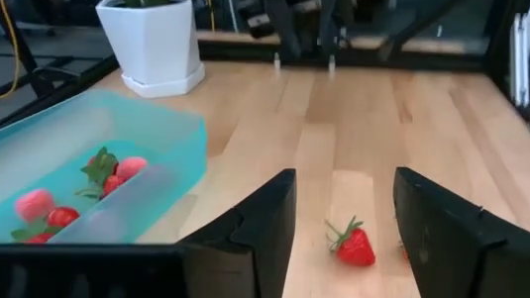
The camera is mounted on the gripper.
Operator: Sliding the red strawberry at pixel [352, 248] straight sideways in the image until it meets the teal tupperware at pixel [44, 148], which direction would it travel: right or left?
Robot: left
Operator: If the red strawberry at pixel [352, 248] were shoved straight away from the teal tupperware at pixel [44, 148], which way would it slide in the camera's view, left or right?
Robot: right
